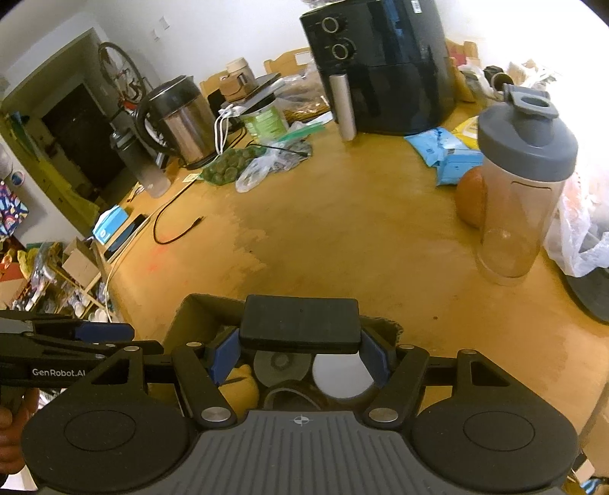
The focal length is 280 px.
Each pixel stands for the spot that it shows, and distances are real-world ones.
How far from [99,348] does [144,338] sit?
292 mm

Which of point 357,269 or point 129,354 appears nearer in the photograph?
point 129,354

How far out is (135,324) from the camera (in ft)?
1.405

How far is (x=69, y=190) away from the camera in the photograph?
6.575ft

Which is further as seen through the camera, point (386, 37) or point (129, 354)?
point (386, 37)

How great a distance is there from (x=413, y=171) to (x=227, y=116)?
407 millimetres

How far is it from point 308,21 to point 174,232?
50.4cm

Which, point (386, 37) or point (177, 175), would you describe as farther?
point (177, 175)

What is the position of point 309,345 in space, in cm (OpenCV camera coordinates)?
(0.4, 3.5, 11.9)

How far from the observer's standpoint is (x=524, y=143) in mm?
136

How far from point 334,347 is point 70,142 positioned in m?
4.919

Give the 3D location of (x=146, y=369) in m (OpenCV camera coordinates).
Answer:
(-0.051, 0.035, 0.081)

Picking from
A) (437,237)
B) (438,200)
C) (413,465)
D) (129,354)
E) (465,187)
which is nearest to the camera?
(413,465)

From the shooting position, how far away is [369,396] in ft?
0.631

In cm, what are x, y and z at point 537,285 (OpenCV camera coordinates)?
(26.5, 2.3, 23.8)

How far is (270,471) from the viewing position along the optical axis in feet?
0.134

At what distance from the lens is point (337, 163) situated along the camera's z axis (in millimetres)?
503

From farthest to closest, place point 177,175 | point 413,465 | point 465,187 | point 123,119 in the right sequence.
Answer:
point 123,119, point 177,175, point 465,187, point 413,465

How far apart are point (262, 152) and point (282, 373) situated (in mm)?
472

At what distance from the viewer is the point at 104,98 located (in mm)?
2844

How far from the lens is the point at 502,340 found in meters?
0.224

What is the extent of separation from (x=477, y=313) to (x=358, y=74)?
1.426 ft

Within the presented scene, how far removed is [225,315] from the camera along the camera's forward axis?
0.316 meters
